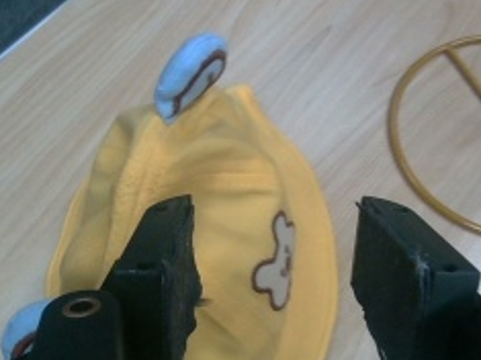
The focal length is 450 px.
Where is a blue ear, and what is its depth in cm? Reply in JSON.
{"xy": [195, 68], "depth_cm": 17.2}
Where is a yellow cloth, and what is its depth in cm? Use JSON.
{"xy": [217, 156], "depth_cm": 19.0}
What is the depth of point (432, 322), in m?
0.075
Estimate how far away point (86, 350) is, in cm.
6.2
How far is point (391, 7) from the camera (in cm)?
34.7
